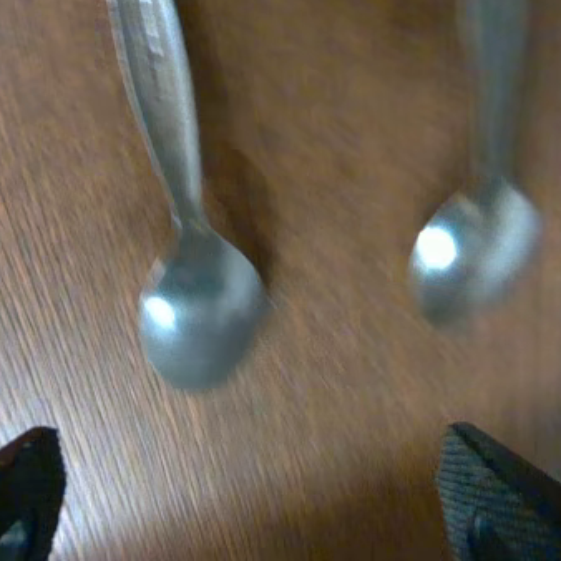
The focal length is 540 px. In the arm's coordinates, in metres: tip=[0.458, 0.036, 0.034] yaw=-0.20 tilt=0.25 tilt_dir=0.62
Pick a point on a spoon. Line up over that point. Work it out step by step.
Spoon: at (204, 301)
Spot straight below the gripper: (223, 354)
Gap right in the picture ≈ -0.004 m
Gap up in the picture ≈ 0.015 m
Picture right, in the arm's axes = (cos(yaw), sin(yaw)) = (cos(-0.20), sin(-0.20)) = (0.980, -0.199)
Picture up, in the arm's axes = (-sin(yaw), cos(yaw)) = (0.199, 0.980)
Move = gap right · picture right + gap up · picture up = -0.004 · (0.980, -0.199) + 0.015 · (0.199, 0.980) = (-0.001, 0.015) m
New position = tip + move = (0.458, 0.036) + (-0.001, 0.015) = (0.457, 0.051) m
Distance to move = √((-0.001)² + 0.015²) = 0.015 m
Already lined up (within 0.02 m)? 0.015 < 0.02, so yes
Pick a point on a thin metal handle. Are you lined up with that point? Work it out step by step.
Thin metal handle: at (148, 37)
Spot straight below the gripper: (223, 354)
Gap right in the picture ≈ -0.015 m
Gap up in the picture ≈ 0.074 m
Picture right, in the arm's axes = (cos(yaw), sin(yaw)) = (cos(-0.20), sin(-0.20)) = (0.980, -0.199)
Picture up, in the arm's axes = (-sin(yaw), cos(yaw)) = (0.199, 0.980)
Move = gap right · picture right + gap up · picture up = -0.015 · (0.980, -0.199) + 0.074 · (0.199, 0.980) = (0.000, 0.076) m
New position = tip + move = (0.458, 0.036) + (0.000, 0.076) = (0.458, 0.112) m
Distance to move = √(0.000² + 0.076²) = 0.076 m
Lined up (within 0.02 m)? 0.076 ≥ 0.02, so no
